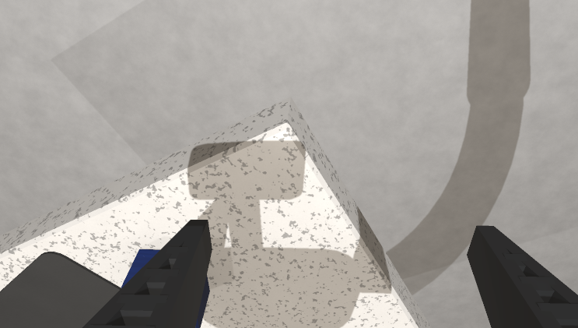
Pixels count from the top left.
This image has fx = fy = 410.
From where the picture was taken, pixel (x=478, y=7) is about 37 in away.
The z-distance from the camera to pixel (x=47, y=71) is 44 in.
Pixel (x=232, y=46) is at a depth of 41 in.
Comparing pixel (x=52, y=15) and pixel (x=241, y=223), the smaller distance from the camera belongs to pixel (x=241, y=223).
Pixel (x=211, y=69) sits 43 in from the camera.
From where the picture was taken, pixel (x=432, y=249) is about 56 in away.
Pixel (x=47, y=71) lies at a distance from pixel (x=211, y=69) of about 17 in.
